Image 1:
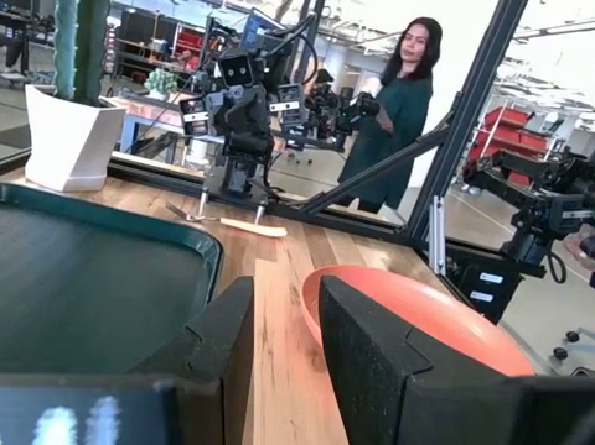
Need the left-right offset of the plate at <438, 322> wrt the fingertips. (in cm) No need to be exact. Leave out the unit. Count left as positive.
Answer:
-21
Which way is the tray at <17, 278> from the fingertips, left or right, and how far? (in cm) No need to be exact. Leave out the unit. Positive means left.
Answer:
24
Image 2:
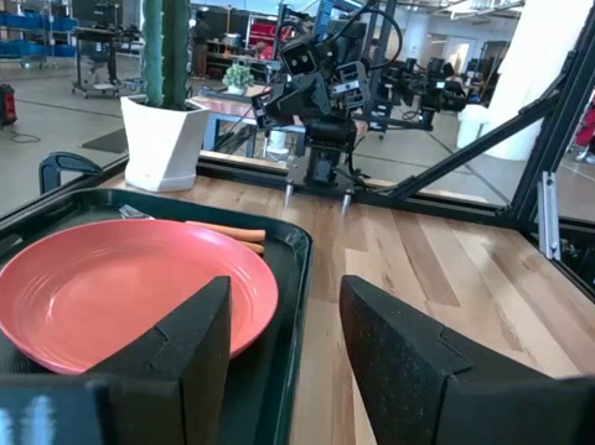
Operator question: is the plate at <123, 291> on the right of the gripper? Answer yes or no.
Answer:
no
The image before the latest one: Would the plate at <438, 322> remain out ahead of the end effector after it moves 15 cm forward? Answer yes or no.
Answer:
yes
